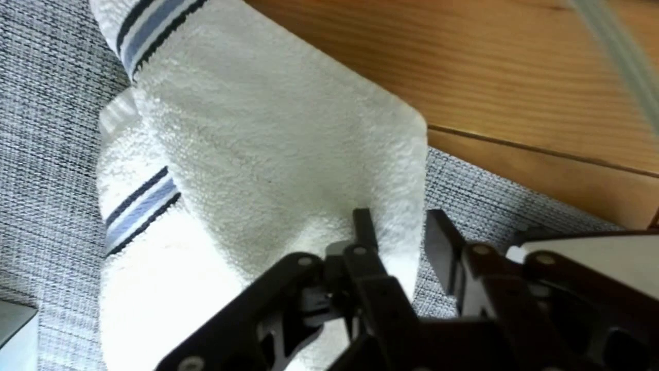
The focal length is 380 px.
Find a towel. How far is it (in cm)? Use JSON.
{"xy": [259, 142], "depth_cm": 15.7}
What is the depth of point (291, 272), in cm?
11.4
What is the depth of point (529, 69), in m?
0.193
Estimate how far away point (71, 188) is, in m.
0.214
